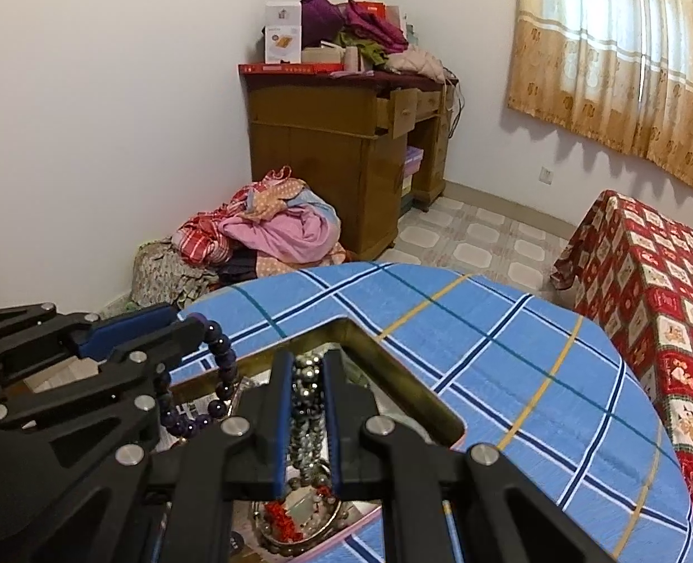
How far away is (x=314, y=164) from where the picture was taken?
4.094ft

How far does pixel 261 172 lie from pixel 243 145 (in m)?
0.142

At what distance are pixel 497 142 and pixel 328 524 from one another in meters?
2.195

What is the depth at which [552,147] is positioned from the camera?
1.694m

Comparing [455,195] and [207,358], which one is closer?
[207,358]

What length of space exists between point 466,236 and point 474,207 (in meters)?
0.433

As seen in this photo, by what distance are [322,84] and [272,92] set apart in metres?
0.232

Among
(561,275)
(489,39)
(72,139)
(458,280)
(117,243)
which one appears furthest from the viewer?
(489,39)

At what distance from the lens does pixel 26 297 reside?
711 millimetres

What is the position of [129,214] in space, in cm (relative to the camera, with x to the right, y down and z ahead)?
(-73.0, -22.9, 97.9)

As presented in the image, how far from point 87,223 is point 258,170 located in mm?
770

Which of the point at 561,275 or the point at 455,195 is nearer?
the point at 561,275

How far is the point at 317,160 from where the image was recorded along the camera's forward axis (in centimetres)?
123.2

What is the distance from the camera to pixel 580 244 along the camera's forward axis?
1.172 metres

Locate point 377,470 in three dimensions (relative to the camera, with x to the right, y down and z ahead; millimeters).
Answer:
(8, 43, 70)

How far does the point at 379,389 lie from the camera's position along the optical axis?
0.283 m

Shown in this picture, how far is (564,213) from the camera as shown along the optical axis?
1.859 meters

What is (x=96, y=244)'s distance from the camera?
904 mm

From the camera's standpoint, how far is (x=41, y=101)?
0.550m

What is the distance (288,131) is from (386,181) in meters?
0.431

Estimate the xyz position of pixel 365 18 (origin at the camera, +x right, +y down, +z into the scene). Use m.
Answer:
(0.126, -1.142, 1.181)

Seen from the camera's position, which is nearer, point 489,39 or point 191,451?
point 191,451

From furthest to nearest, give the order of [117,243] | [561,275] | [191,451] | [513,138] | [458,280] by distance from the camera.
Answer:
[513,138]
[561,275]
[117,243]
[458,280]
[191,451]
